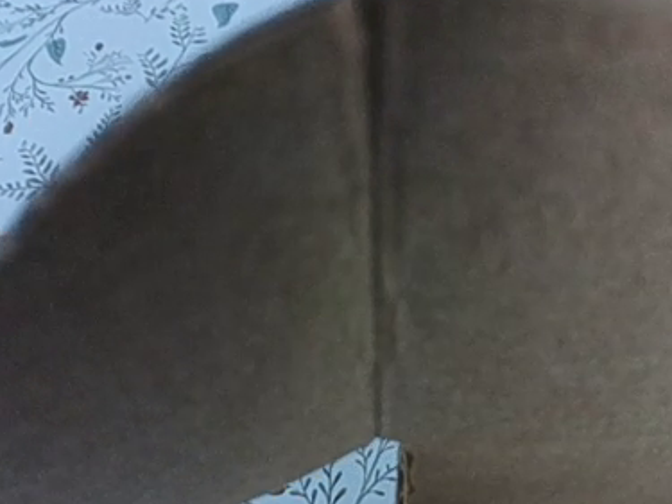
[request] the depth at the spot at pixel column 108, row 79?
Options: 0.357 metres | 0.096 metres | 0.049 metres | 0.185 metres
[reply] 0.357 metres
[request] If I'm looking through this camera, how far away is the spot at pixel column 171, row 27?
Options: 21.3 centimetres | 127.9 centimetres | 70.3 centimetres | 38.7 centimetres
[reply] 38.7 centimetres
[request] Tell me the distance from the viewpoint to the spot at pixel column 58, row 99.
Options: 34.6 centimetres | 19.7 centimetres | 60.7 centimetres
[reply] 34.6 centimetres
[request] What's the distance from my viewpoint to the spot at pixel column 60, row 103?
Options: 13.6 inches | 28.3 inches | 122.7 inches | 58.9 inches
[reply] 13.6 inches
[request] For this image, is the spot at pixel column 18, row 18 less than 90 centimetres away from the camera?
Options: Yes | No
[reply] Yes
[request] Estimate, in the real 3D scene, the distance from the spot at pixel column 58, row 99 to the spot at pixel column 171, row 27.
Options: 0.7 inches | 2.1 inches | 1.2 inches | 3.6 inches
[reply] 3.6 inches
